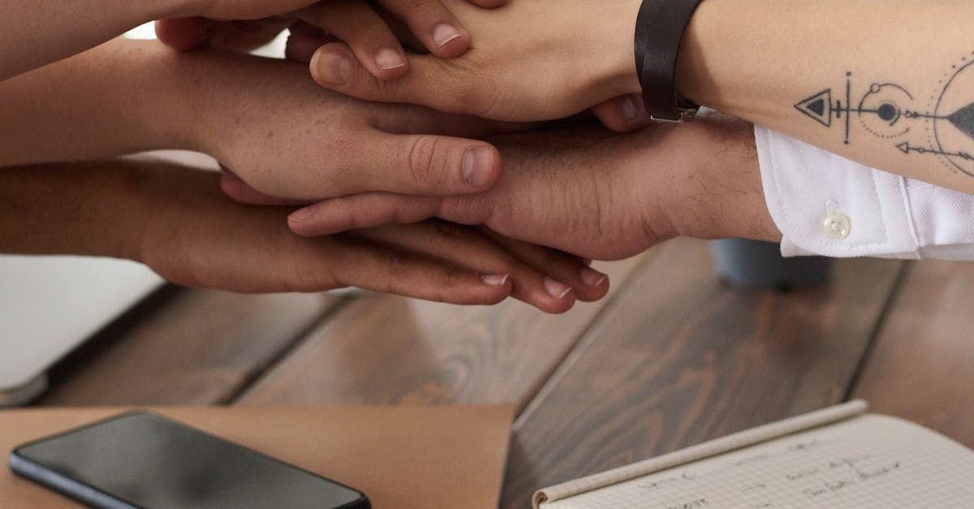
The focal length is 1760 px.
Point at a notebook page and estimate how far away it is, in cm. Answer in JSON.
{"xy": [704, 450], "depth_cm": 84.5}
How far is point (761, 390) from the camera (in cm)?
98.5
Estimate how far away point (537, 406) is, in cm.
98.5
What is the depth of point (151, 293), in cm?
121.3
